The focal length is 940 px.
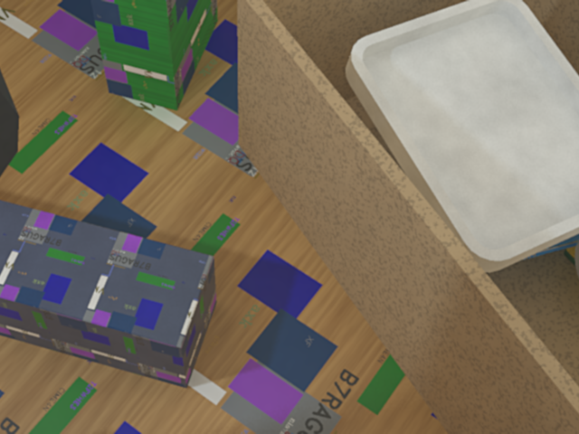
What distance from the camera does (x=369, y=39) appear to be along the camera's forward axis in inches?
24.19

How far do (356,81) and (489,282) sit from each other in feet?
0.573

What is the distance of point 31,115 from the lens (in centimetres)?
75.0

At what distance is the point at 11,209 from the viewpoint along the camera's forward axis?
0.622 m

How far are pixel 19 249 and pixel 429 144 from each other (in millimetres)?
273

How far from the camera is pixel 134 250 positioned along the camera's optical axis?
1.999ft

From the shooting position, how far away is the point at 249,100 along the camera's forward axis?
67.5cm

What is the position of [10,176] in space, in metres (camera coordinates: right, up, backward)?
(-0.216, 0.031, -0.719)

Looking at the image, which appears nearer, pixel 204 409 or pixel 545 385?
pixel 545 385

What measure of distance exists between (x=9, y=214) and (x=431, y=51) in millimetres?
303

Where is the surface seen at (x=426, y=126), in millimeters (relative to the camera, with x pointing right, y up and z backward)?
(88, 59, -608)

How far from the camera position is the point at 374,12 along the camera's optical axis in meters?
0.690

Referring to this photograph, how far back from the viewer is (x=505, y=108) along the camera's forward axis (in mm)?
625

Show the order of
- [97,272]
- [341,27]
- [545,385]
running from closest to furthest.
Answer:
[545,385] < [97,272] < [341,27]

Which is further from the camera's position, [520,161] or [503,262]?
[520,161]

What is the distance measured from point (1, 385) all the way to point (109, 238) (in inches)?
5.06

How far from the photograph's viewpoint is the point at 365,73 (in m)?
0.601

